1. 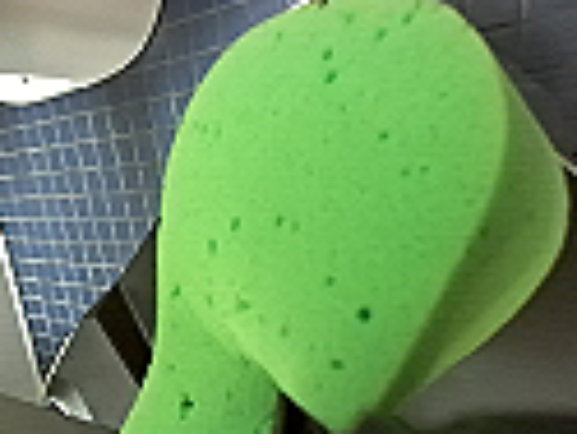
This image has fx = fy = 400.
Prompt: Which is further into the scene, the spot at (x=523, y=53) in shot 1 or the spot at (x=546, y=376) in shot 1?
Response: The spot at (x=523, y=53) in shot 1.

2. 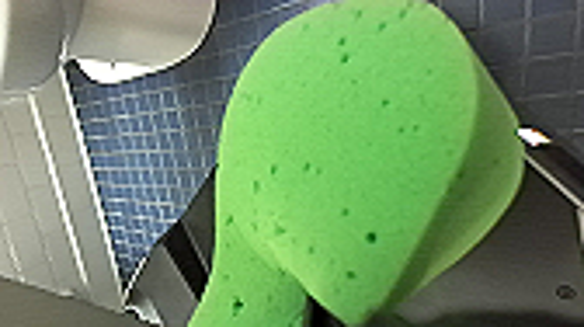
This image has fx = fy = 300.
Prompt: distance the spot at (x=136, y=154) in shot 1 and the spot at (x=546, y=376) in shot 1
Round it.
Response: 0.66 m.

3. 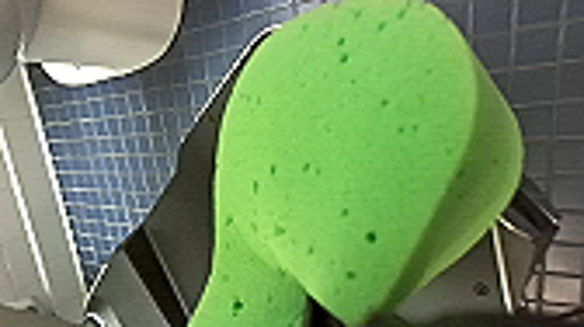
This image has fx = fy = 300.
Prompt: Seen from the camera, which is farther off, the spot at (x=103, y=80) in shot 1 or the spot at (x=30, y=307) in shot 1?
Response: The spot at (x=30, y=307) in shot 1.

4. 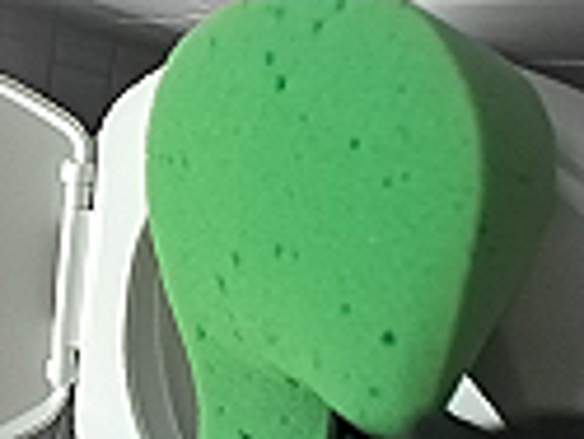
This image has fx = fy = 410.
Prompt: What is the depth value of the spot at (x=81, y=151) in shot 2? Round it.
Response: 1.02 m.

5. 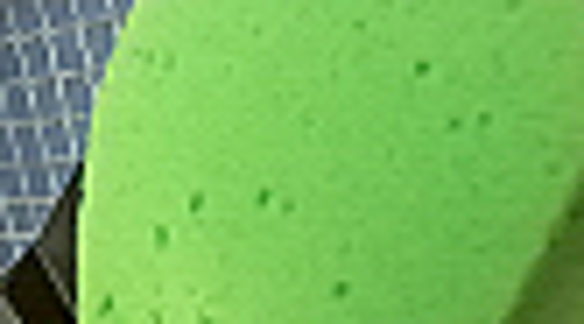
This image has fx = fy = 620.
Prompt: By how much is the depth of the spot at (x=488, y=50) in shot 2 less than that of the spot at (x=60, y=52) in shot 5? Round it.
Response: 0.27 m.

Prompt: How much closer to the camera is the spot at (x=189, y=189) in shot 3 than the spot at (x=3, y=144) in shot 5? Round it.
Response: 0.39 m.

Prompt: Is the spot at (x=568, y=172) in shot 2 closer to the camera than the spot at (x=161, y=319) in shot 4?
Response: Yes.

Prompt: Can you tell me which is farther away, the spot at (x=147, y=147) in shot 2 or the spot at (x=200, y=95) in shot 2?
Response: The spot at (x=147, y=147) in shot 2.

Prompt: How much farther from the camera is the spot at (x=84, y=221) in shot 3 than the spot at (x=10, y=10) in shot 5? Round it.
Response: 0.26 m.

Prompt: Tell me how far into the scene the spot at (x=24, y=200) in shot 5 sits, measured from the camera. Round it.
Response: 0.80 m.

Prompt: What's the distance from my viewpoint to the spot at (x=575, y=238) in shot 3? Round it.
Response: 0.44 m.

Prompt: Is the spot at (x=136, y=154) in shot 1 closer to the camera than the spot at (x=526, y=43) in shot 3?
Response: No.

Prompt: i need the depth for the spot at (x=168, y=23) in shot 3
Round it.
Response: 0.62 m.

